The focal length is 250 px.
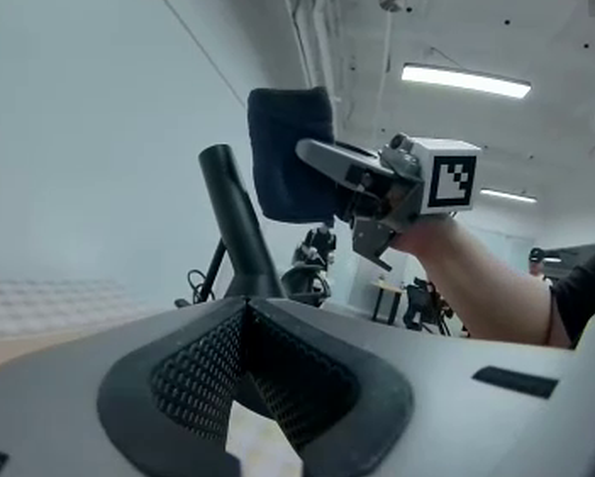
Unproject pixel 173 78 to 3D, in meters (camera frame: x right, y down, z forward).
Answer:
(-0.646, -0.833, 1.070)

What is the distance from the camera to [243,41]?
5.218ft

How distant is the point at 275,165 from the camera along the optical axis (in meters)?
0.270

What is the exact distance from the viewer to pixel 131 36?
0.726m

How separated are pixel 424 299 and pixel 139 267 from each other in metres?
3.728

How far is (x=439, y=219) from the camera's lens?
0.919 feet

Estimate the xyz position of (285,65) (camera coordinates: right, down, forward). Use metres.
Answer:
(-0.071, -2.023, 2.580)

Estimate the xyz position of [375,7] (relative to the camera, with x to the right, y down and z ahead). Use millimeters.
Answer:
(964, -2329, 2012)

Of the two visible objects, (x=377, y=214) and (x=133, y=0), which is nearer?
(x=377, y=214)

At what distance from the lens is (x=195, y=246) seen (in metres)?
1.800

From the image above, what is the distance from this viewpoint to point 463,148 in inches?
8.88

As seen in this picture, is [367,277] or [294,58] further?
[367,277]

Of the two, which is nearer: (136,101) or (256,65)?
(136,101)

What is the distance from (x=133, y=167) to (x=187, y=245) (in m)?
0.768

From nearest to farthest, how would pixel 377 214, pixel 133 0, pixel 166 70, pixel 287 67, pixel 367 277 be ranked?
pixel 377 214
pixel 133 0
pixel 166 70
pixel 287 67
pixel 367 277

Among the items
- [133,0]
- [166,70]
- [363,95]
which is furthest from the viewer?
[363,95]

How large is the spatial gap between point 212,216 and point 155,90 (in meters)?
1.096

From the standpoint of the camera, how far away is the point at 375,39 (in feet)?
8.365

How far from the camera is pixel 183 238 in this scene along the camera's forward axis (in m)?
1.625

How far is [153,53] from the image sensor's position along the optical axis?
2.885 feet

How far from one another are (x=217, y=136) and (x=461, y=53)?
304.0 centimetres

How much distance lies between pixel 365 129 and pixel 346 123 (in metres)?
0.502

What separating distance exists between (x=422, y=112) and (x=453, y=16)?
215.5 cm
